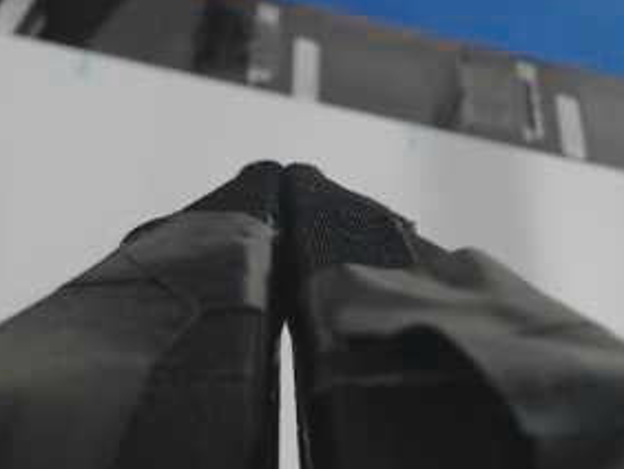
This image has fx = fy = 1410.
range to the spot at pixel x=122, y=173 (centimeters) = 36.4
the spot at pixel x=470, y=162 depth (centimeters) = 41.0
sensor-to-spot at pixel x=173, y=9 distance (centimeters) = 60.2
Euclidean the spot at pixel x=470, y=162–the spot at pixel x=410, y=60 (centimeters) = 21.3
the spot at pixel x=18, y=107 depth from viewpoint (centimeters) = 37.0
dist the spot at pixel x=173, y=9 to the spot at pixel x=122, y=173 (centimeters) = 25.2
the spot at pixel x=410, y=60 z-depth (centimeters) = 61.6
